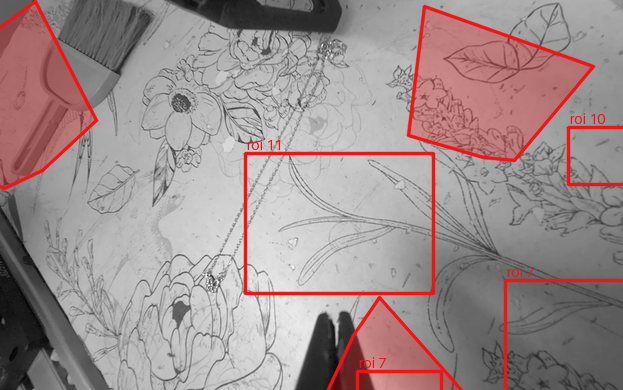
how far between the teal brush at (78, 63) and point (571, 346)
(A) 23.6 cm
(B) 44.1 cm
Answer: (B)
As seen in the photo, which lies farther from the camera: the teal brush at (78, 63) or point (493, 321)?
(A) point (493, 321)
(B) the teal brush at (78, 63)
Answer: (B)
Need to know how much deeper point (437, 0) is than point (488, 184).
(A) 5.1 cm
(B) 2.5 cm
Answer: (B)
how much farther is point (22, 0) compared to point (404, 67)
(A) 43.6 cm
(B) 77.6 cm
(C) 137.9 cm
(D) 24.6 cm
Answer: (D)
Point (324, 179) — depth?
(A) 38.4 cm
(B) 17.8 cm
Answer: (B)
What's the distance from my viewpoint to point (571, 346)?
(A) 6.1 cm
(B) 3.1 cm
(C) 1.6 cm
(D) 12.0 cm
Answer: (D)
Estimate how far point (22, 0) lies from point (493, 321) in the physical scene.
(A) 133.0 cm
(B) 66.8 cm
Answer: (B)
